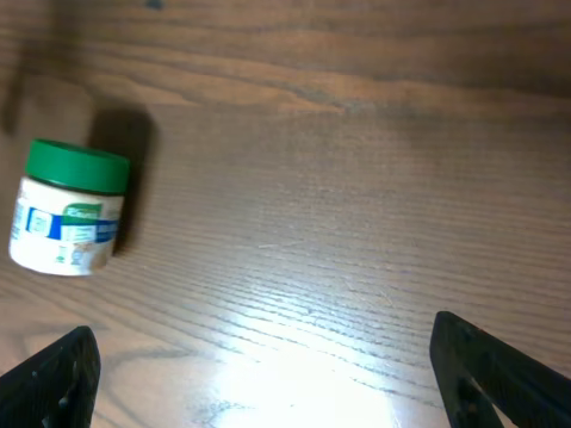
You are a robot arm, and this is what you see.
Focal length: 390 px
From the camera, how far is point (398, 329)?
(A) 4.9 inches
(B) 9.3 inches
B

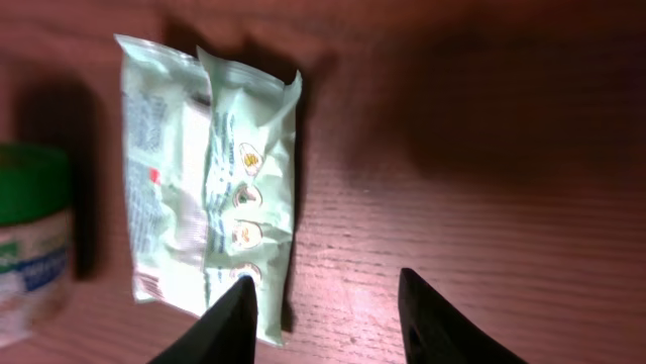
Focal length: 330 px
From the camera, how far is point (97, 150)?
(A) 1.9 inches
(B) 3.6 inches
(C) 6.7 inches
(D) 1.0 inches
C

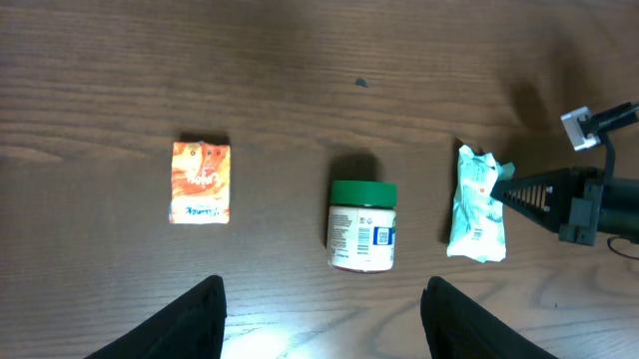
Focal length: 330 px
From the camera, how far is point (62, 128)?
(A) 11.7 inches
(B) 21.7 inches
A

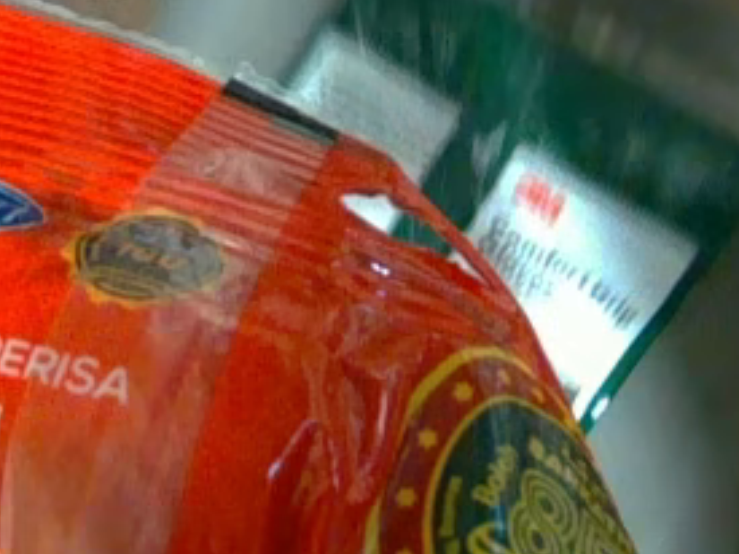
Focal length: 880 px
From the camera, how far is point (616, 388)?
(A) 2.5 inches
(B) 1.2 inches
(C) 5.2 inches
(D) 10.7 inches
D

